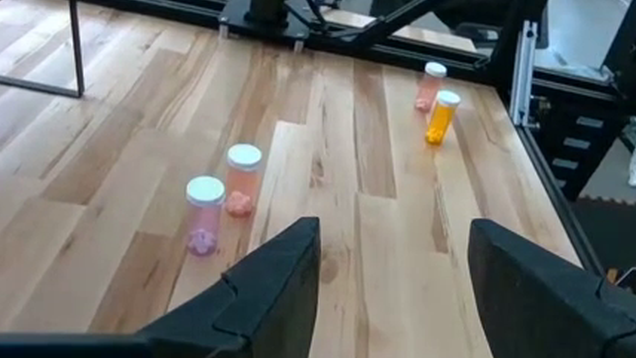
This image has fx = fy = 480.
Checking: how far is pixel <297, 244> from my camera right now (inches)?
4 inches
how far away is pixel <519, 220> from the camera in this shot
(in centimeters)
49 centimeters
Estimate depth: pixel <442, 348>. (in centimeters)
35 centimeters
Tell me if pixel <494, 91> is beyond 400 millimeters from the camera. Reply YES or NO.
YES
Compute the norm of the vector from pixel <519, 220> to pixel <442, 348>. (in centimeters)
20 centimeters
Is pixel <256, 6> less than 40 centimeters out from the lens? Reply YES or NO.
NO
